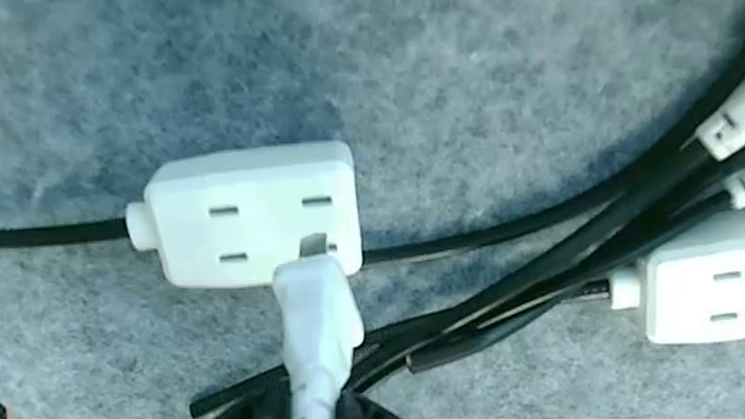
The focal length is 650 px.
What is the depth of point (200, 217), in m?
0.156
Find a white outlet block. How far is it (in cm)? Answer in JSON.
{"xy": [243, 211], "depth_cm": 15.6}
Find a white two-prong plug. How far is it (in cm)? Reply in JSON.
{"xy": [322, 323], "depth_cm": 13.0}
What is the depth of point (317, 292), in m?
0.133
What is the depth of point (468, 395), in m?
0.205
